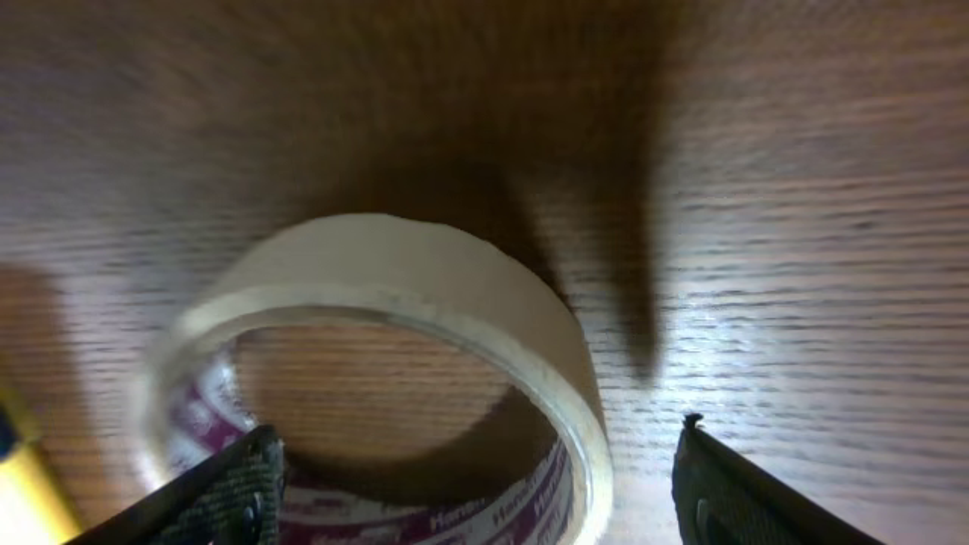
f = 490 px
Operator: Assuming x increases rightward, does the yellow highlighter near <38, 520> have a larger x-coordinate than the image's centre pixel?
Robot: No.
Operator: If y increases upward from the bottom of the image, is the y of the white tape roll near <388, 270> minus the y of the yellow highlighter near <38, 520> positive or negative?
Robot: Positive.
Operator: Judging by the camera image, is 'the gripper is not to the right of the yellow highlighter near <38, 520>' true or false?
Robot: False.
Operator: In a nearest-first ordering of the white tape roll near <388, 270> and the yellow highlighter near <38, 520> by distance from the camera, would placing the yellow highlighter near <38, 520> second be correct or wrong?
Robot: Correct.
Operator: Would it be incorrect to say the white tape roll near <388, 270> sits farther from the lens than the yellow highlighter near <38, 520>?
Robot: Yes.
